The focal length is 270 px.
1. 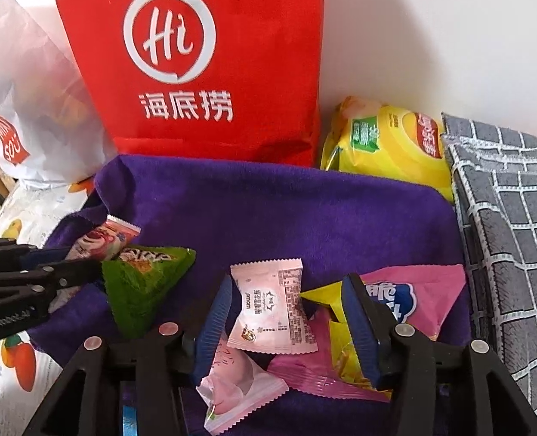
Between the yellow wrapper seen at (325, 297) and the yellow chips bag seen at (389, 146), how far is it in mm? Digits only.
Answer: 156
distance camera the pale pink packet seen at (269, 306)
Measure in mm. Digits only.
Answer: 161
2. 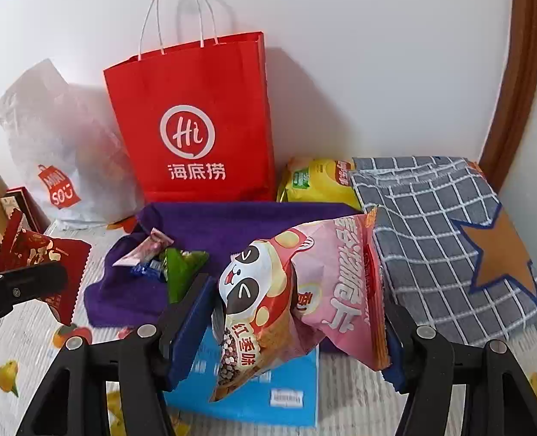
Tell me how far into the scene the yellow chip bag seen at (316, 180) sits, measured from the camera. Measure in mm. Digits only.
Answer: 414
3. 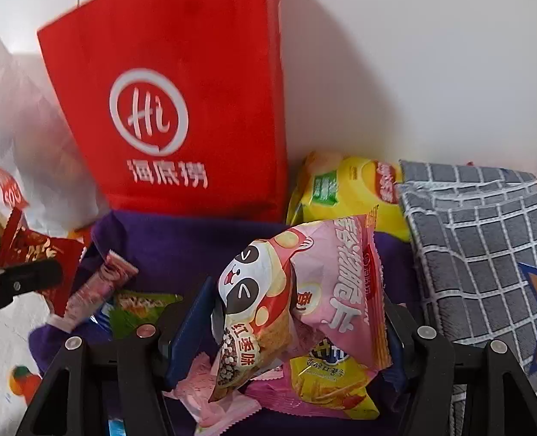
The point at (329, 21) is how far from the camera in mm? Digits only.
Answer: 207
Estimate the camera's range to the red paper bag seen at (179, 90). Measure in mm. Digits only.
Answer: 174
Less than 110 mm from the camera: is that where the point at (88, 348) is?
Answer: yes
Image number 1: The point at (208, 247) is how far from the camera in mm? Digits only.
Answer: 216
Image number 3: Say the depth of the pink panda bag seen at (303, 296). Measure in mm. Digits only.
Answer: 88
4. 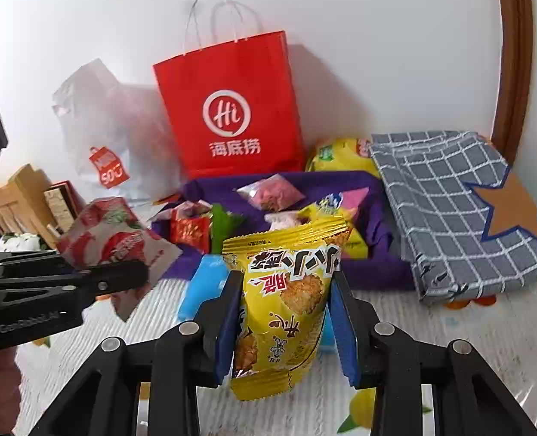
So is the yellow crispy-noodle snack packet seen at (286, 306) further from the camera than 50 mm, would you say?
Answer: yes
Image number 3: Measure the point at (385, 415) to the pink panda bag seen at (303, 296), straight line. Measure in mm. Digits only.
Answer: 151
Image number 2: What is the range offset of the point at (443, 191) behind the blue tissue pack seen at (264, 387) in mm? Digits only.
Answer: 180
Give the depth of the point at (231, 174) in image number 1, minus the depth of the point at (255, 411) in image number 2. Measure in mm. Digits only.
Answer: 64
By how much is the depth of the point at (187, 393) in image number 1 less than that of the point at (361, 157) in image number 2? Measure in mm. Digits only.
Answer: 287
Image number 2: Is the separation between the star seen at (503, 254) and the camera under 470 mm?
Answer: yes
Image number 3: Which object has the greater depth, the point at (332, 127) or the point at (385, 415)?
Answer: point at (332, 127)
